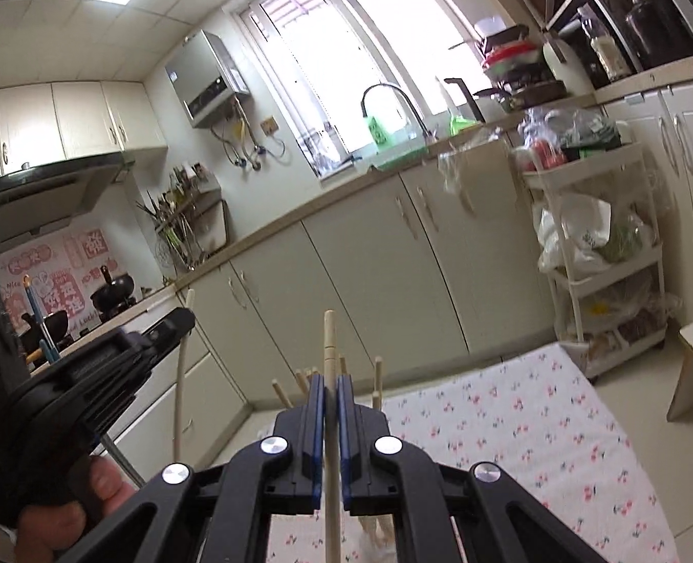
Looking at point (x=298, y=361) and point (x=197, y=158), the camera sits closer to point (x=298, y=361).
Point (x=318, y=160) sits deeper in the scene than point (x=235, y=319), by 0.25m.
From the viewpoint of this photo, point (x=259, y=157) is 1.59m away.
The camera is separated from point (x=340, y=336) by 1.20m.
The range from the camera to point (x=512, y=190) is 0.74m.
